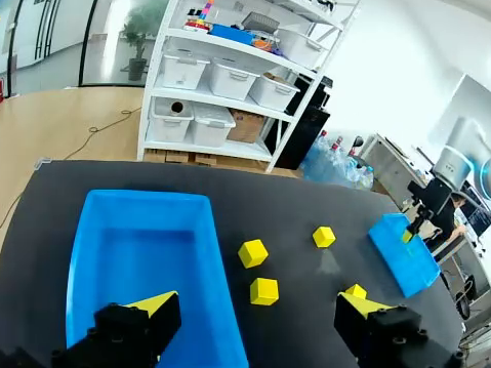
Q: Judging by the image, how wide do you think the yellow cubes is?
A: 3.8 cm
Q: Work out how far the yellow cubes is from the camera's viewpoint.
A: 28.1 cm
